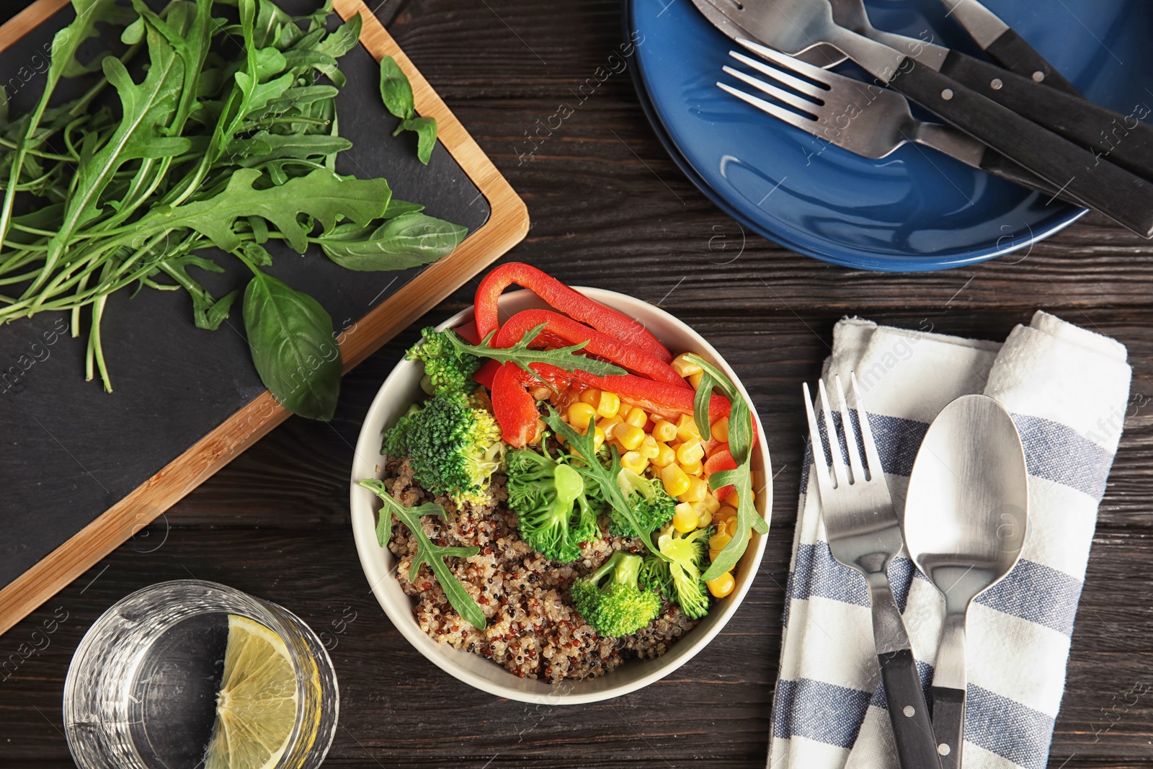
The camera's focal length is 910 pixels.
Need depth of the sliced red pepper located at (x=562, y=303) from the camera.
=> The sliced red pepper located at (x=562, y=303) sits about 13.6 inches away.
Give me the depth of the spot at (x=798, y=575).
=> It's about 15.4 inches away.
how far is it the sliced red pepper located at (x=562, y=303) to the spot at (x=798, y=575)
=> Around 6.2 inches, point to point.
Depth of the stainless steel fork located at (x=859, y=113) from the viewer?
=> Approximately 14.7 inches.
